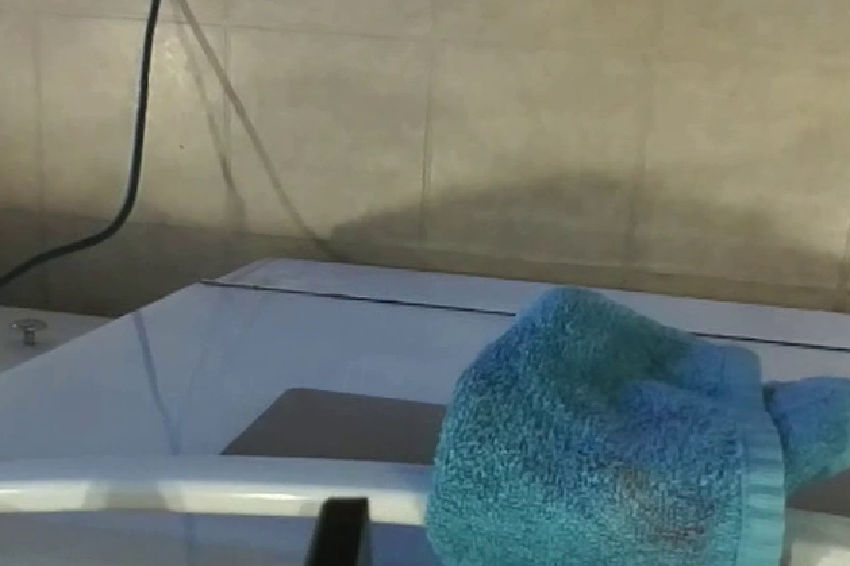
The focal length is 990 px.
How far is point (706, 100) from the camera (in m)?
0.992
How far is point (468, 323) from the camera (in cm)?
78.3
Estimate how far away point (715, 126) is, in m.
0.995
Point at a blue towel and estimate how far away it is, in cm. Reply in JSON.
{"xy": [625, 453], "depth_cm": 33.0}
